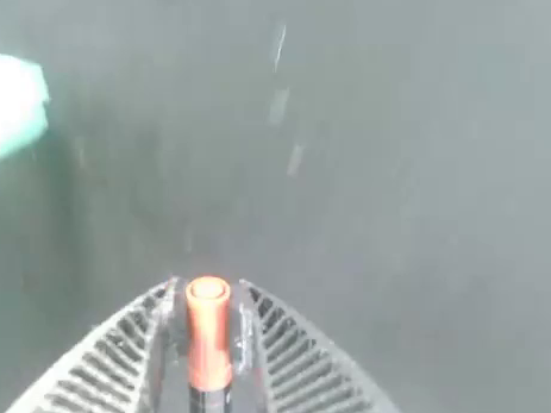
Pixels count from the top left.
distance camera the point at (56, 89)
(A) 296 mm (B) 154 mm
A
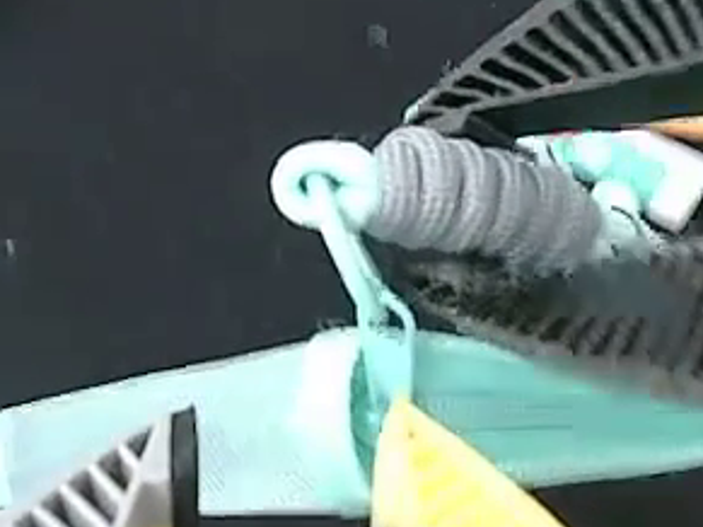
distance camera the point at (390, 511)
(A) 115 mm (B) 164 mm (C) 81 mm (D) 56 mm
A
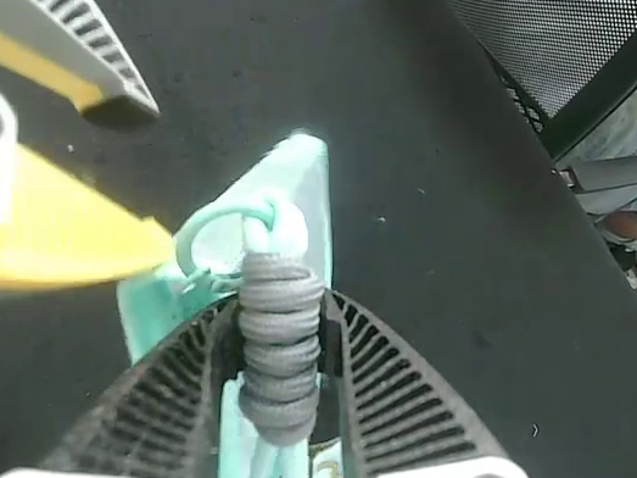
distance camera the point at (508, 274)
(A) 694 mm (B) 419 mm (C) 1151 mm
B
